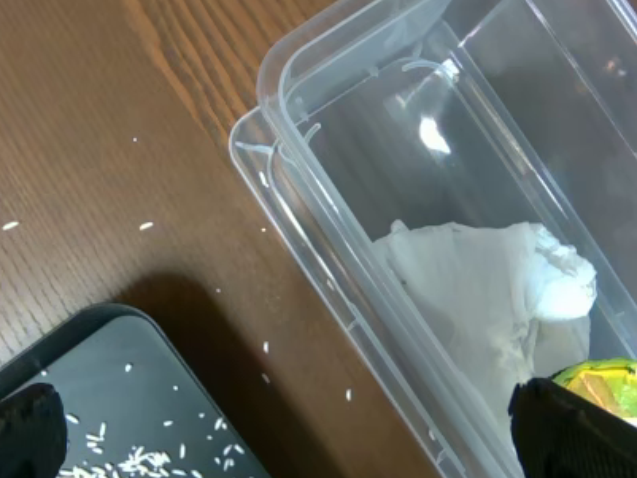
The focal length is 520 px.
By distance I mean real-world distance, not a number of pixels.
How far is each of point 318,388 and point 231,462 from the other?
58 mm

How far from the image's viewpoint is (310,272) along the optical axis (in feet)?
0.900

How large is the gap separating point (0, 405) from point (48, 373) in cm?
19.6

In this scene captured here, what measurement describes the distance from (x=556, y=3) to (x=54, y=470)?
274mm

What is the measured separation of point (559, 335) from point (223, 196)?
0.601 ft

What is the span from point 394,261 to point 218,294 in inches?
3.60

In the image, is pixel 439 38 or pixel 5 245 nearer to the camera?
pixel 5 245

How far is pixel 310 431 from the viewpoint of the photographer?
0.271m

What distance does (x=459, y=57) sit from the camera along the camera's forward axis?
11.54 inches

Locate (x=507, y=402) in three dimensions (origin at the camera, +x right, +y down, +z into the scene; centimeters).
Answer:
(8.6, 7.5, 24.4)

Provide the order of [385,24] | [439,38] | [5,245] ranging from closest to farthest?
[385,24] → [5,245] → [439,38]

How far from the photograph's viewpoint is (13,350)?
24.6 cm

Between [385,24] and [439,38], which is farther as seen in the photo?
[439,38]

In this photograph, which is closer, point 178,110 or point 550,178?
point 178,110

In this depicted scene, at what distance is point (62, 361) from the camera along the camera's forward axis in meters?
0.248

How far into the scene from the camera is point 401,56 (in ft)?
0.926

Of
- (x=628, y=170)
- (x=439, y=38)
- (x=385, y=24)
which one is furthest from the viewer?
(x=628, y=170)

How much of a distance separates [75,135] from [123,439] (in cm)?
15.5

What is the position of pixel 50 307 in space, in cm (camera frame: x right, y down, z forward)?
(-13.5, 3.4, 25.0)

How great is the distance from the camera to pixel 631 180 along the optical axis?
31.0cm

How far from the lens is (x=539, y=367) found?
0.255m

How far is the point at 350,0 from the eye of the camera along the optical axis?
180 millimetres

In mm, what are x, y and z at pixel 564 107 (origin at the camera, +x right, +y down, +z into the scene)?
(140, -76, 302)
